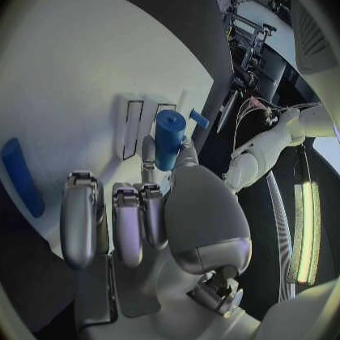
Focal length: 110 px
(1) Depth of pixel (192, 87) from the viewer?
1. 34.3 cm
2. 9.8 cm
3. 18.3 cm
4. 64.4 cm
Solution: 3
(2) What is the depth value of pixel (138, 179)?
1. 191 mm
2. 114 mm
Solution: 1
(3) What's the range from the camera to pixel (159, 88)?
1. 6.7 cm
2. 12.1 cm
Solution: 2
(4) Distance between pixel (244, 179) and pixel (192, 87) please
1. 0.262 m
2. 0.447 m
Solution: 1
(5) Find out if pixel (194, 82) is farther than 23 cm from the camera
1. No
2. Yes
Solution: 1
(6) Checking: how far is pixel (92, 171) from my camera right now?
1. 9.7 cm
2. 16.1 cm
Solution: 1
